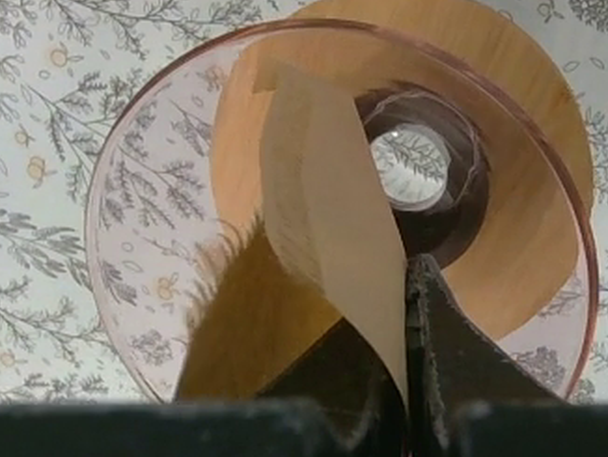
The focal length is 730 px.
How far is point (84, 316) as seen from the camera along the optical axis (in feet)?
1.533

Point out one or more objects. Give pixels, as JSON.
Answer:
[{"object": "brown paper coffee filter", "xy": [325, 200]}]

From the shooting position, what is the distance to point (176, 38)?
0.386m

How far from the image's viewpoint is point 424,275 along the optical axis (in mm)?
129

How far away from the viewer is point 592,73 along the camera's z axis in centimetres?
32.6

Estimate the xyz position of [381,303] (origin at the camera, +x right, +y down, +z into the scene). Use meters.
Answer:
(0.012, 0.011, 0.112)

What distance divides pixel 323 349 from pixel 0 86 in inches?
15.12

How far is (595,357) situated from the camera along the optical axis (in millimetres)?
375

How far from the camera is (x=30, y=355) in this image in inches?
19.33

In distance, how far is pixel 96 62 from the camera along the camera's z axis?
1.330ft

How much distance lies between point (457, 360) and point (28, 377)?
1.499 ft

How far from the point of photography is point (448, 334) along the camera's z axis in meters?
0.099

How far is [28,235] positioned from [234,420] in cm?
45.2

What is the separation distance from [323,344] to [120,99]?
13.22 inches

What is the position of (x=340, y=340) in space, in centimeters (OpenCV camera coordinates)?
(0.5, 1.5, 10.1)
